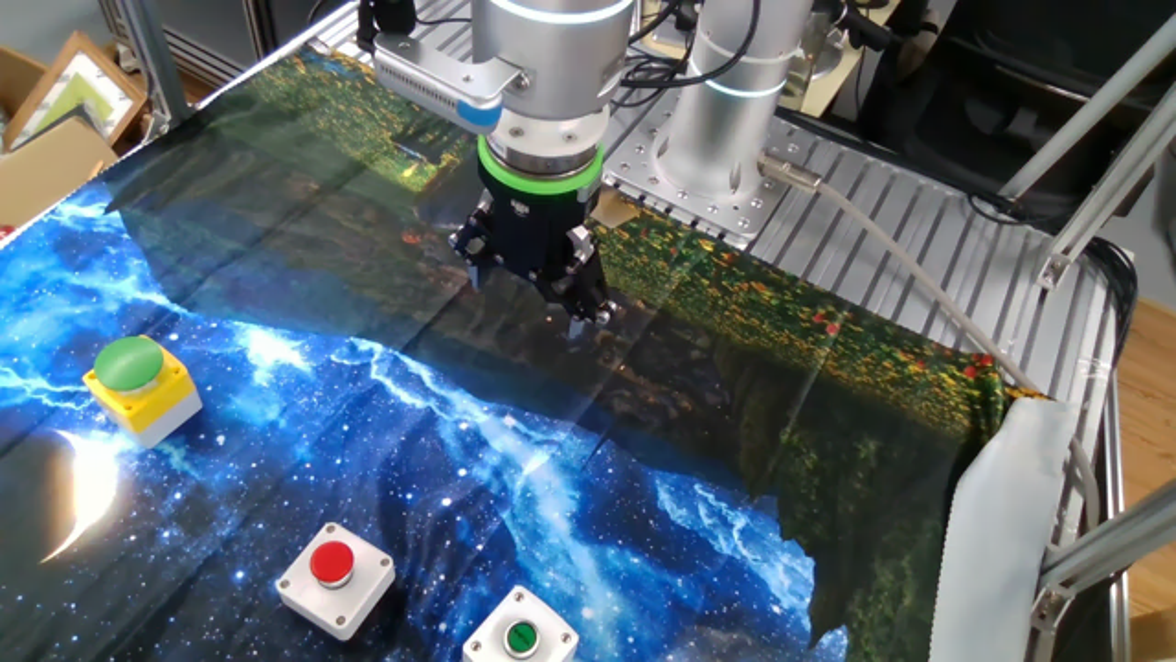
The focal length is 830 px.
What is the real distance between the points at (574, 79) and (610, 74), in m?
0.030
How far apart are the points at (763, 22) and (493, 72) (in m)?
0.535
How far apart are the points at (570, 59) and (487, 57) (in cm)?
5.4
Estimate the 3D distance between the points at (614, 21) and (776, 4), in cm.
50.7
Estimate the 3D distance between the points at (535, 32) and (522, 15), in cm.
1.1
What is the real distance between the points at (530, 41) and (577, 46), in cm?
2.8
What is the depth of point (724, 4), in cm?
95.3
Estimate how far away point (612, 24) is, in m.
0.494
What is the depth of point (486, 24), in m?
0.494
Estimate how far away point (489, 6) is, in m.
0.482
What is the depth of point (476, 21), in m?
0.503
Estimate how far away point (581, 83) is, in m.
0.510
